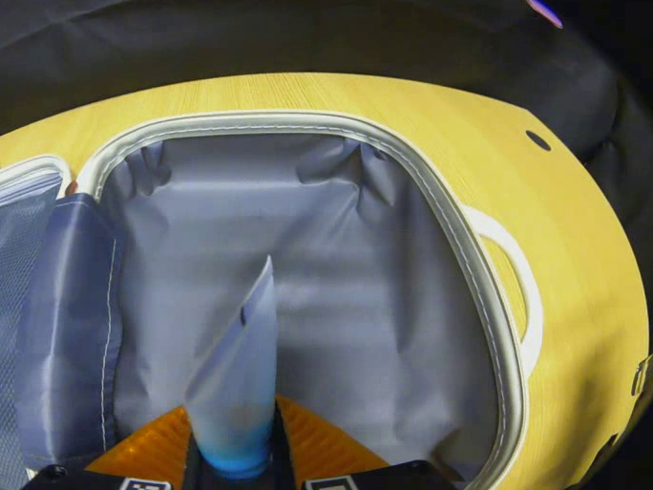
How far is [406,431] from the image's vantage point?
0.138 m

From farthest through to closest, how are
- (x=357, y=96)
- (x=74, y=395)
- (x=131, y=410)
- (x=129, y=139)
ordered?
(x=357, y=96) → (x=129, y=139) → (x=131, y=410) → (x=74, y=395)

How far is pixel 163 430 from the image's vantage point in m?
0.085

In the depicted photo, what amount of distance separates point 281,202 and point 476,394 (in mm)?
182

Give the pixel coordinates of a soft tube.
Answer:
(239, 375)

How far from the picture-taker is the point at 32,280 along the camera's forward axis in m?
0.084

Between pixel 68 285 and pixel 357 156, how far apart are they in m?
0.192

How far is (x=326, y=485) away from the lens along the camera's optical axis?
58 millimetres

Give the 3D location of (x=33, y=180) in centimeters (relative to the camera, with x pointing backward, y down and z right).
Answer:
(-12.6, -5.8, -18.7)

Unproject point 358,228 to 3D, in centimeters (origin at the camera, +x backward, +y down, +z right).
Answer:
(-20.8, -1.3, 2.2)

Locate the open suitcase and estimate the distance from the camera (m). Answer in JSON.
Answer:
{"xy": [300, 308], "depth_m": 0.173}

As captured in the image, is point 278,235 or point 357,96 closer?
point 278,235

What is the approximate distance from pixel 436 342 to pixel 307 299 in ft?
0.270

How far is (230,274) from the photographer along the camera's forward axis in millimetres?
171

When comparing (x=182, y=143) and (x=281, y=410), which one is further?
(x=182, y=143)

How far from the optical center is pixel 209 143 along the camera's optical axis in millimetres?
177

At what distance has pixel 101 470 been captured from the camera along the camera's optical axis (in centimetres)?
4.7

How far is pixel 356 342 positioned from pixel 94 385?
139 millimetres

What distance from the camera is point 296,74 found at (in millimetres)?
361
